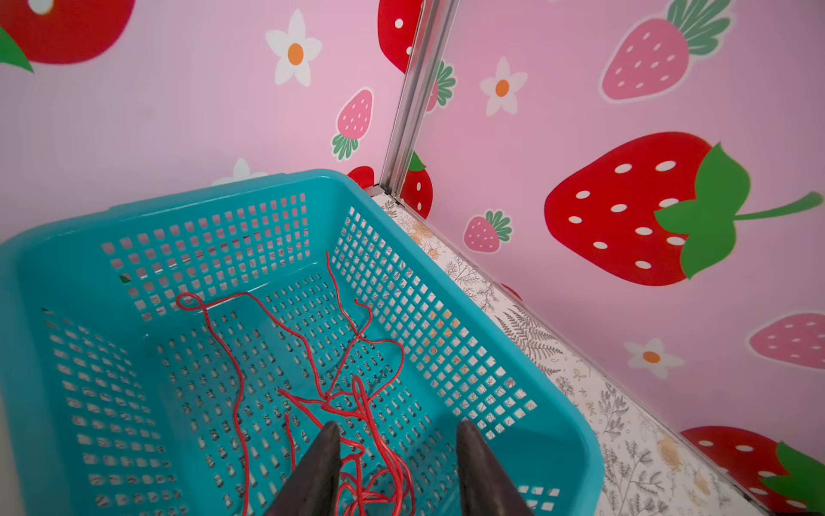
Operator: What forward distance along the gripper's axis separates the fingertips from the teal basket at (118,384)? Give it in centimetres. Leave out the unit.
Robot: 8.6
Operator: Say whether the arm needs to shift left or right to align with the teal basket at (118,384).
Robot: left
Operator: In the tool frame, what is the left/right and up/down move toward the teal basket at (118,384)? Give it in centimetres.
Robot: 19.2 left, then 6.6 down
